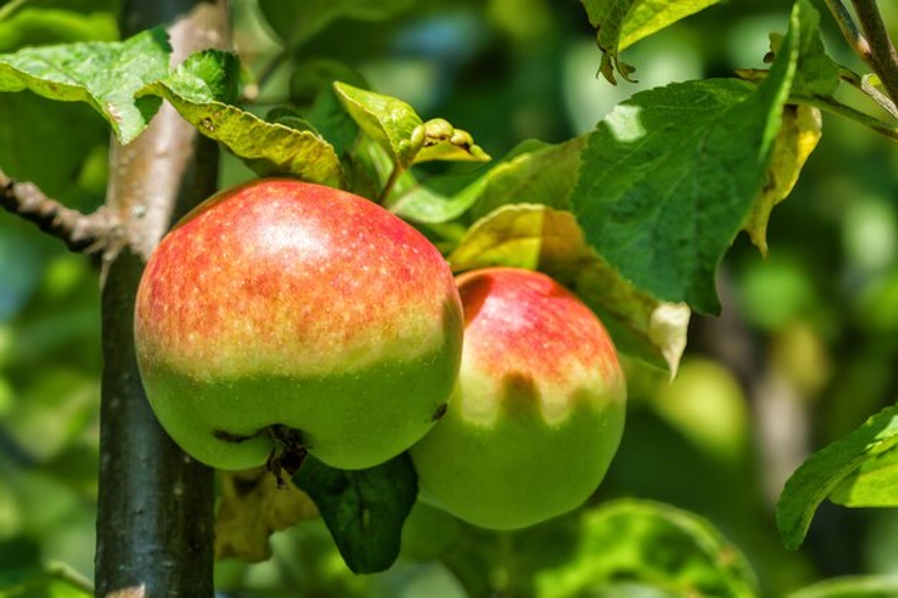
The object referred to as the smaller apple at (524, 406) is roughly 2 in long.
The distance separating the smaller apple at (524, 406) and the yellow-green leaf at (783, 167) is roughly 3 in.
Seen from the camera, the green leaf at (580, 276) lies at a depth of 22 in.
